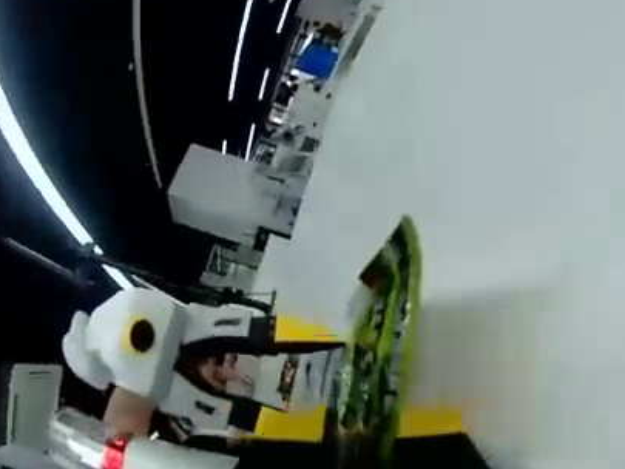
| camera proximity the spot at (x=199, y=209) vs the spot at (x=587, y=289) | spot at (x=587, y=289) |
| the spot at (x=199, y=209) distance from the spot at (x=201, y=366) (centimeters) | 456 |
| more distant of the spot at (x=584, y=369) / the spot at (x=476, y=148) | spot at (x=476, y=148) |
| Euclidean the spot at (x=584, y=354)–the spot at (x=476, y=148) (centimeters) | 10 |
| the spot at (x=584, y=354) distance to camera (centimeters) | 5 |
